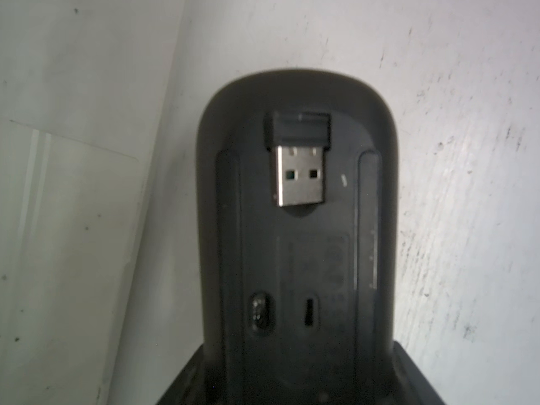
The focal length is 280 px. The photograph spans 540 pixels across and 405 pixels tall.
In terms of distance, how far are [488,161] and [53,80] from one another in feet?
0.62

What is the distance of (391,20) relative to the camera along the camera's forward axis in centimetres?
11.3

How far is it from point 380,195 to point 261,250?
0.104 ft

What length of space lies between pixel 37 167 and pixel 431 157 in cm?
17.2

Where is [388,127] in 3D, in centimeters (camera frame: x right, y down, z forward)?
(3.0, -1.8, 6.7)

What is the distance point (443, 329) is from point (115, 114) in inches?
6.63

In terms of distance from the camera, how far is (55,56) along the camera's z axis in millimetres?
130

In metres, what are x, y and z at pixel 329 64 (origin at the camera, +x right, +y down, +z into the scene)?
(0.026, -0.056, 0.119)

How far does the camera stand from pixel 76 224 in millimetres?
135

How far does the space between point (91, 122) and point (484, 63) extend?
0.17 meters

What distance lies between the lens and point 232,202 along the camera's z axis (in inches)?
2.67

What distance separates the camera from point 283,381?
71mm

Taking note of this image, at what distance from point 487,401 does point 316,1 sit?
0.603 feet

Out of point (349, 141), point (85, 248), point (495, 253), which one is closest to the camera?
point (349, 141)

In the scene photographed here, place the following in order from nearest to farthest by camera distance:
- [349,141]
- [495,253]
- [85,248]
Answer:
[349,141] < [495,253] < [85,248]

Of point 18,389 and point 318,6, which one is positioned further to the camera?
point 18,389

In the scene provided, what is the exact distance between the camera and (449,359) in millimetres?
119

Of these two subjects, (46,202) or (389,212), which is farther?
(46,202)

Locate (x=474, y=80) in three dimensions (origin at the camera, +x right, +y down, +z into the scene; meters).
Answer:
(0.088, -0.049, 0.109)

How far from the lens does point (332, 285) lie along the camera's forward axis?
68mm

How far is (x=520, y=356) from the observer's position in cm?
11.4

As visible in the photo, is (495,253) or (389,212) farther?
(495,253)

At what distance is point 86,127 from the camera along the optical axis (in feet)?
0.43
